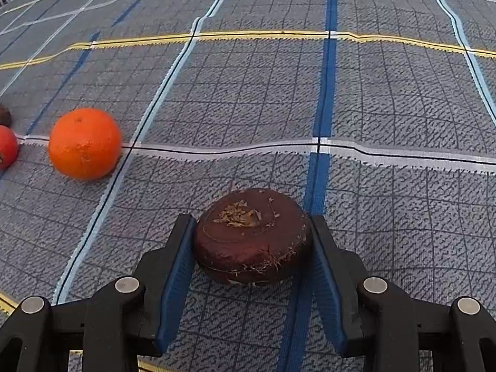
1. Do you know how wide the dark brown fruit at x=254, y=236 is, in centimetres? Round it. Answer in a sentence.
The real width of the dark brown fruit at x=254, y=236 is roughly 4 cm.
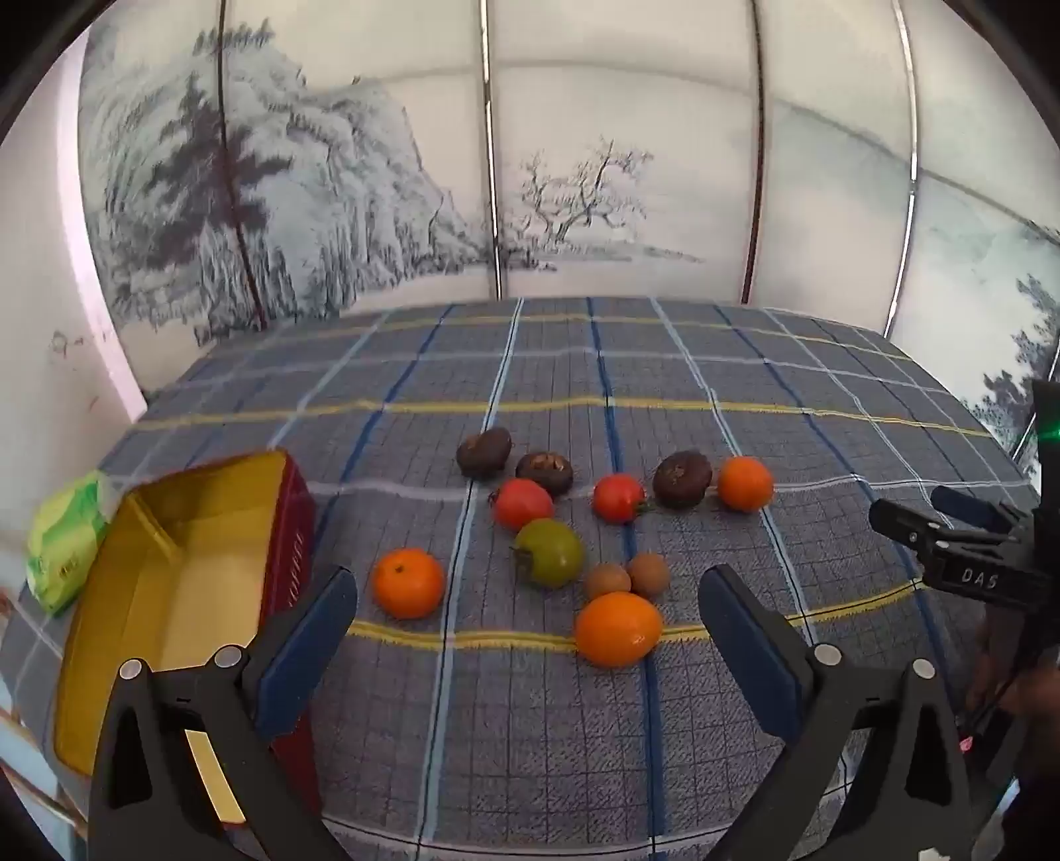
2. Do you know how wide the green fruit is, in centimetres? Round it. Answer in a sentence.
The real width of the green fruit is roughly 4 cm.
